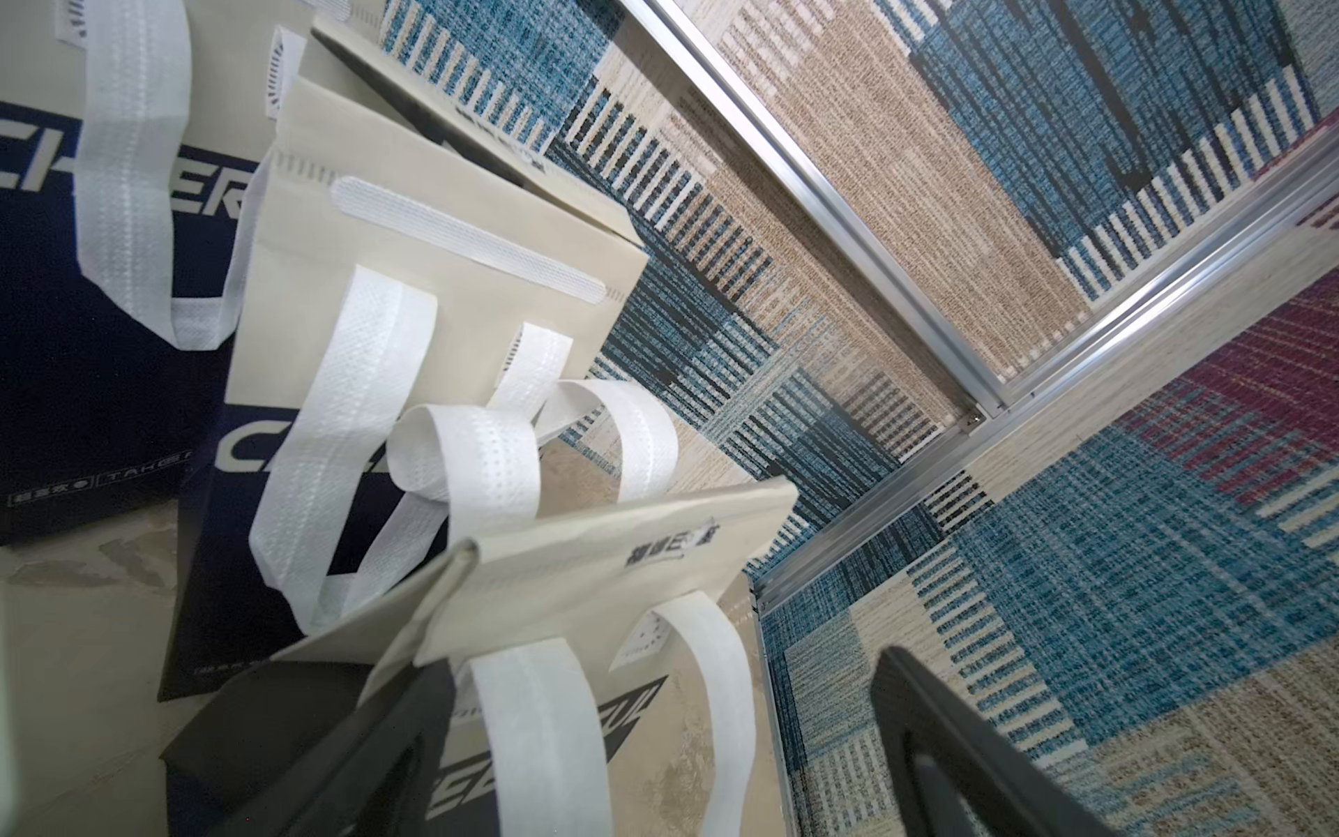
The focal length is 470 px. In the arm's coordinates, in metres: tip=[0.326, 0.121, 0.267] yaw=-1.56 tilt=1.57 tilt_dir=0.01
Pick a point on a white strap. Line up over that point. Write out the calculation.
White strap: at (541, 716)
Going straight down, the gripper lands at: (601, 735)
Error right in the image ≈ -0.014 m
Error up in the image ≈ -0.002 m
Image right, in the arm's axes = (cos(yaw), sin(yaw)) = (cos(-1.56), sin(-1.56)) = (0.011, -1.000)
Image up, in the arm's axes = (-sin(yaw), cos(yaw)) = (1.000, 0.011)
Move = error right × image right + error up × image up = -0.014 × (0.011, -1.000) + (-0.002) × (1.000, 0.011) = (-0.002, 0.014) m
Goal = tip + move = (0.326, 0.121) + (-0.002, 0.014) = (0.324, 0.135) m
Distance to move = √((-0.002)² + 0.014²) = 0.014 m
Already lined up (within 0.02 m)? 0.014 < 0.02, so yes
